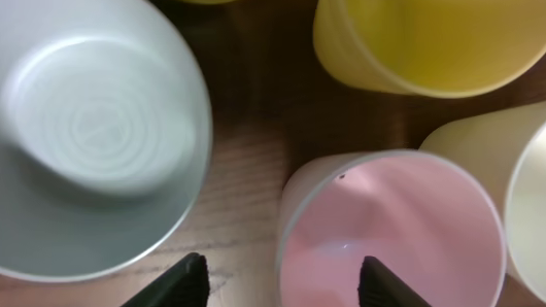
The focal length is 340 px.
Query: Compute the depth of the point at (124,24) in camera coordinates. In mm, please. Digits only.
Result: 148
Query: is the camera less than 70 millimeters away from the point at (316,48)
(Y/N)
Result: N
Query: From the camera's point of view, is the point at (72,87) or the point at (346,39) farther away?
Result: point at (72,87)
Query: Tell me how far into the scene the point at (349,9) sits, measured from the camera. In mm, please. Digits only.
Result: 176
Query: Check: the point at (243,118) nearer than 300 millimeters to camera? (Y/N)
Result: Y
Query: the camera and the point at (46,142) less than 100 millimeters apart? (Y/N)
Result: N
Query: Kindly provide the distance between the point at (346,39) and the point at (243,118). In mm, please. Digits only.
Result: 85
